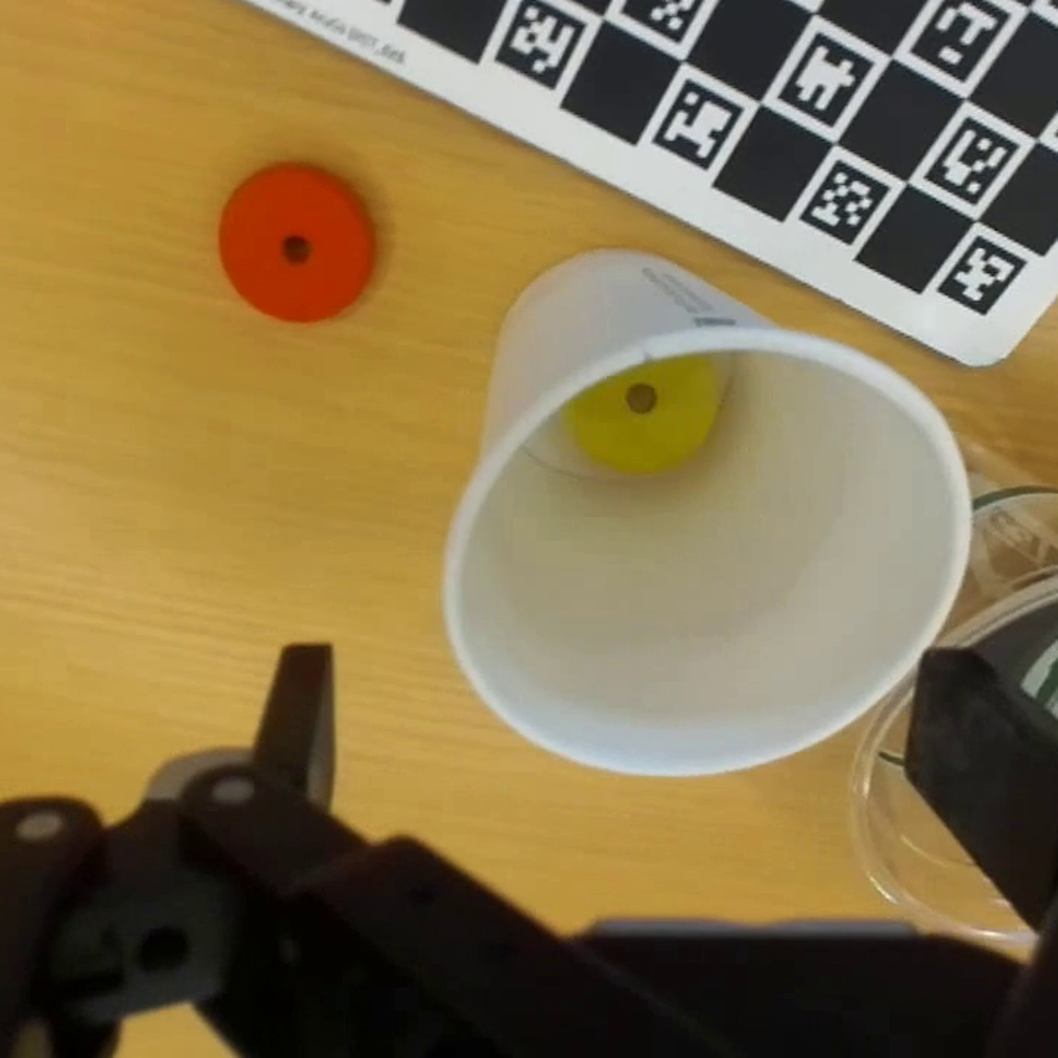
Carrying the yellow circle to the orange disc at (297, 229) means a horizontal move to the left in the frame.
The side of the image the board at (911, 144) must move toward to reach the yellow circle is the left.
the on-screen vertical direction for getting the orange disc to the yellow circle is down
In image terms, the vertical direction the board at (911, 144) must move to reach the yellow circle is down.
